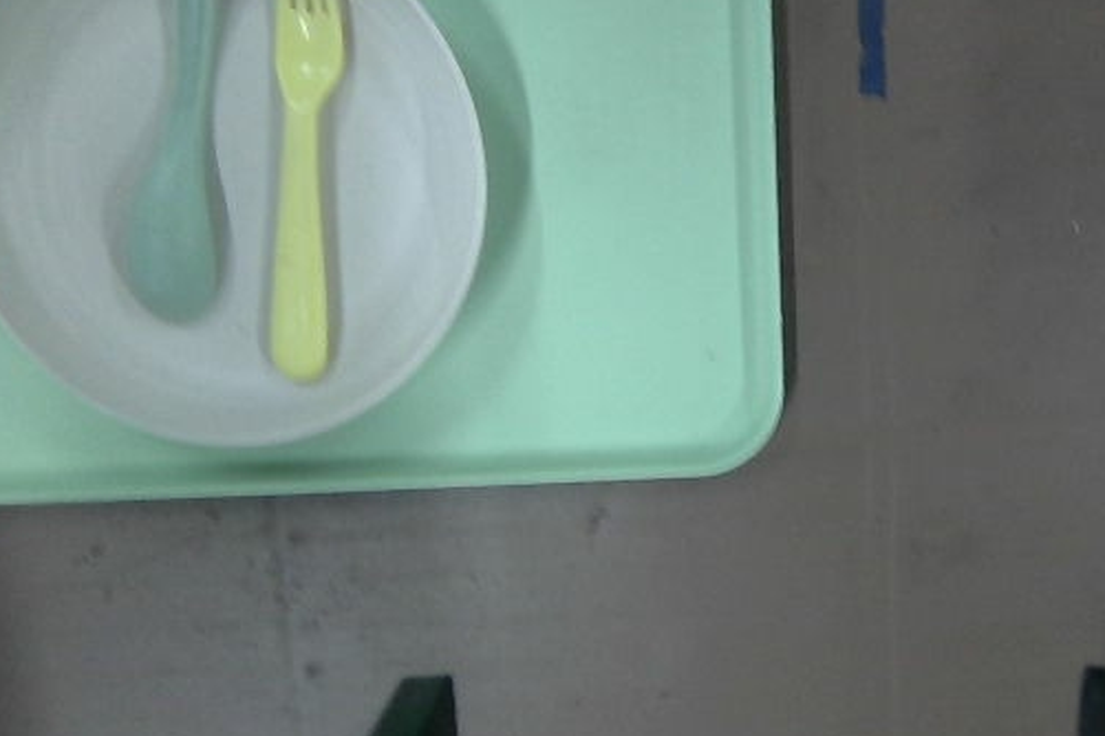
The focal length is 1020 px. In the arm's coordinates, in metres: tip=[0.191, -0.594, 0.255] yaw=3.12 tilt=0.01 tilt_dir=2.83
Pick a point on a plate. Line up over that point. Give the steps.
Plate: at (71, 23)
Spot straight below the gripper: (718, 407)
Gap right in the picture ≈ -0.237 m
Gap up in the picture ≈ 0.154 m
Picture right, in the arm's axes = (cos(yaw), sin(yaw)) = (cos(3.12), sin(3.12)) = (-1.000, 0.022)
Picture up, in the arm's axes = (-sin(yaw), cos(yaw)) = (-0.022, -1.000)
Move = gap right × picture right + gap up × picture up = -0.237 × (-1.000, 0.022) + 0.154 × (-0.022, -1.000) = (0.234, -0.159) m
Goal = tip + move = (0.191, -0.594) + (0.234, -0.159) = (0.425, -0.753) m
Length of the move = √(0.234² + (-0.159)²) = 0.283 m
Lined up before moving (within 0.02 m)? 0.283 ≥ 0.02, so no
